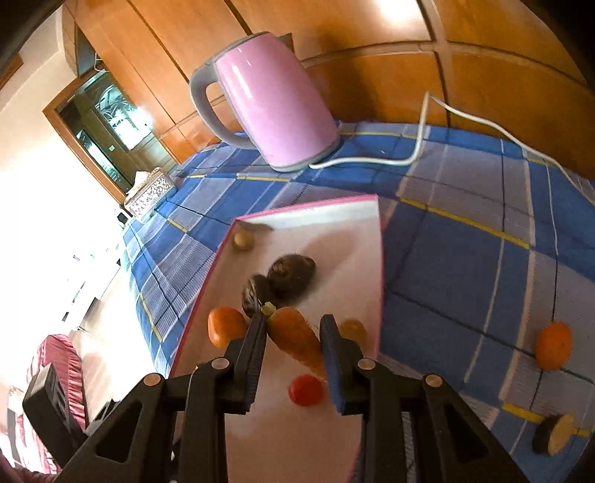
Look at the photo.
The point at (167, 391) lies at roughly 7 centimetres from the camera.
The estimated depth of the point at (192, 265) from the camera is 34 centimetres.
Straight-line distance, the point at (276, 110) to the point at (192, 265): 27 centimetres.
